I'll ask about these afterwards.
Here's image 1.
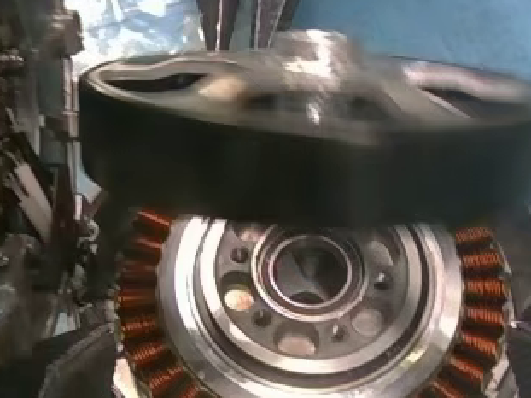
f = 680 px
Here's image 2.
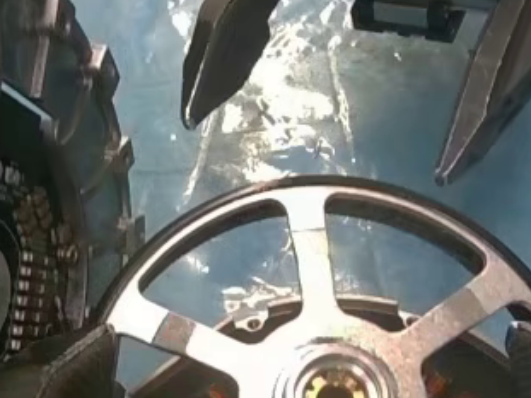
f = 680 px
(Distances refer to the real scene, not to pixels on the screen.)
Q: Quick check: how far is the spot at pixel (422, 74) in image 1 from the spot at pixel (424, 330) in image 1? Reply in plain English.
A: Around 6.4 cm, point to point.
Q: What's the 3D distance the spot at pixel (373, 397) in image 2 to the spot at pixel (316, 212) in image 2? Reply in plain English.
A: Close to 3.1 cm.
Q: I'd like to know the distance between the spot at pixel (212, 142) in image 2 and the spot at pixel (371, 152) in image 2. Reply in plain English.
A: Around 5.7 cm.
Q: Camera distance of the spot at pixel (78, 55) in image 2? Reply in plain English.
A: It's roughly 10.9 cm from the lens.
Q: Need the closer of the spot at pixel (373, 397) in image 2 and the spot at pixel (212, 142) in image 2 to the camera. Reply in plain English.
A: The spot at pixel (373, 397) in image 2 is closest.
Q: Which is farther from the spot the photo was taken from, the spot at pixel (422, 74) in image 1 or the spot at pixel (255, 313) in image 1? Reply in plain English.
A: The spot at pixel (255, 313) in image 1.
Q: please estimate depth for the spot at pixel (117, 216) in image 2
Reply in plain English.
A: 12.7 cm from the camera.
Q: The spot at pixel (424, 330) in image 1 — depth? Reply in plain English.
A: The depth is 12.9 cm.
